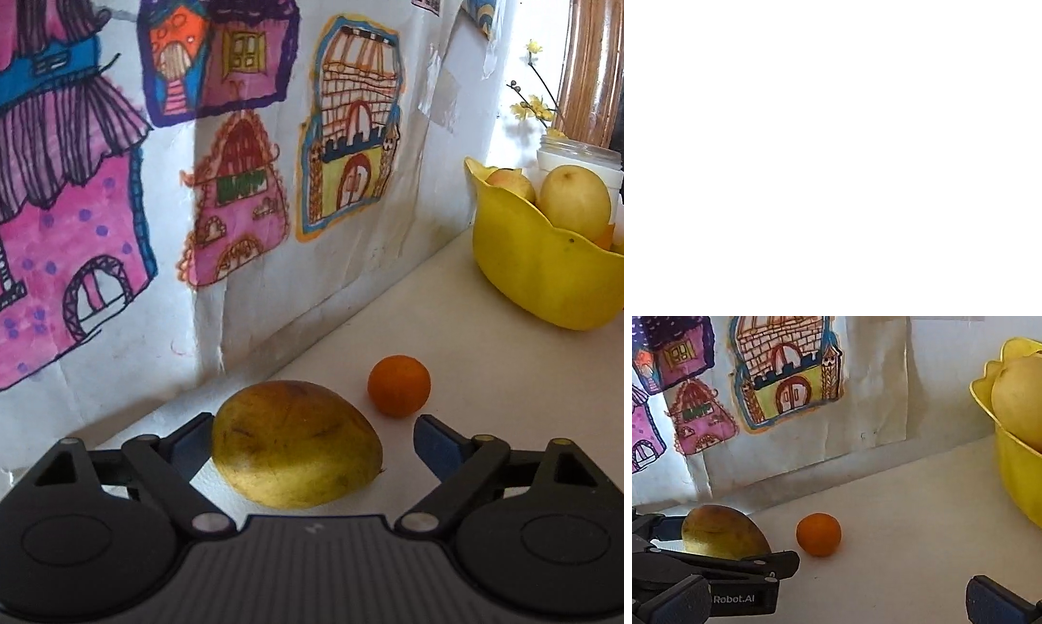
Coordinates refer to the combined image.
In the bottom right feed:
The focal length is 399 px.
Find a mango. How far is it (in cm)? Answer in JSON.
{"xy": [724, 532], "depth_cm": 26.8}
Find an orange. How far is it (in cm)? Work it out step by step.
Pixel: (817, 534)
Edge pixels: (796, 535), (842, 535)
Span in the image = 842 - 796 = 46 px
Physical span ≈ 3.4 cm
Distance = focal length · physical span / span in the image = 399 · 3.4 / 46 = 29.5 cm
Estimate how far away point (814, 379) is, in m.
0.281
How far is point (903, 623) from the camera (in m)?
0.248
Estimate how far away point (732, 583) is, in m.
0.192
